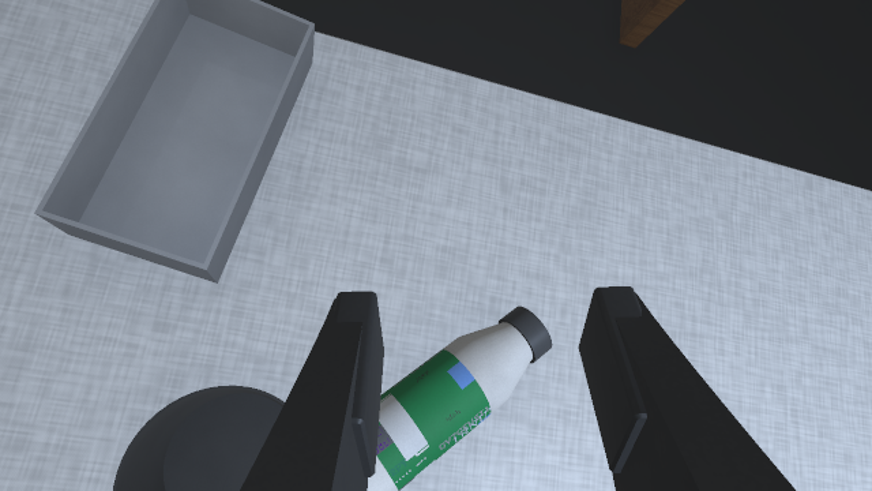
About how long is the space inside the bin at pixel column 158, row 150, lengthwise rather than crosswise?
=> 142 millimeters
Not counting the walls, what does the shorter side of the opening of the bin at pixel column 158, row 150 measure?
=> 72 millimeters
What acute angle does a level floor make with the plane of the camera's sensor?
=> 20°
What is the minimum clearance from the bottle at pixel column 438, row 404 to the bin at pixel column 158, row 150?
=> 98 millimeters
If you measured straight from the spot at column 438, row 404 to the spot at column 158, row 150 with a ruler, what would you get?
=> 203 millimeters
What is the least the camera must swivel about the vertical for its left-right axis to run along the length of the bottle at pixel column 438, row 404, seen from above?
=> 36°
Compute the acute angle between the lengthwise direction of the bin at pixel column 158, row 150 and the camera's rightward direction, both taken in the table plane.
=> 73°
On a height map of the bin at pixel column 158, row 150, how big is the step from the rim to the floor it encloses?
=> 36 millimeters
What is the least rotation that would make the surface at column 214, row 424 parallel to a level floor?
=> 0°
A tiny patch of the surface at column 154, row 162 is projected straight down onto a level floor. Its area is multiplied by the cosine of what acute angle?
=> 0°
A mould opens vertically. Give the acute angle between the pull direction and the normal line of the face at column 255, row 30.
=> 90°
